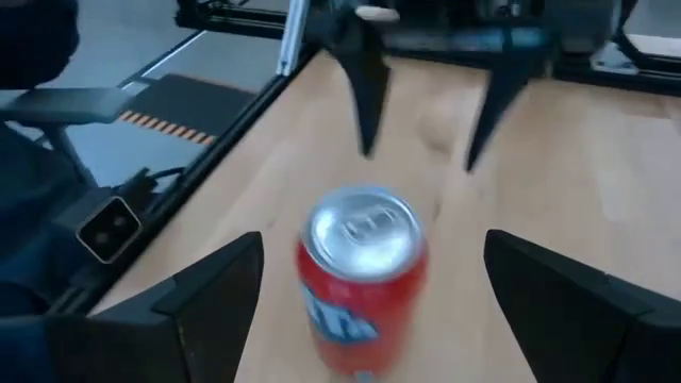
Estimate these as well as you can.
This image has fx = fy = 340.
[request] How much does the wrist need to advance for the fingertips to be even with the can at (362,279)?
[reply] ~2.6 cm.
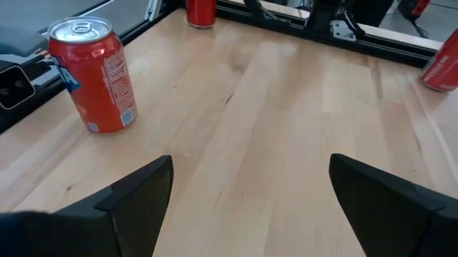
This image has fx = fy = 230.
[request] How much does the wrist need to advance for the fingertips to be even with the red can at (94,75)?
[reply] ~12.8 cm.
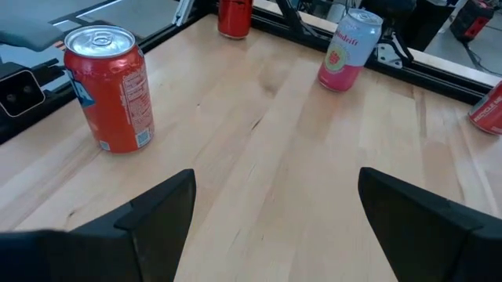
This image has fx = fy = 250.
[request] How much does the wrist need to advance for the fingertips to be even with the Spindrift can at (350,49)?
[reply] ~31.5 cm.
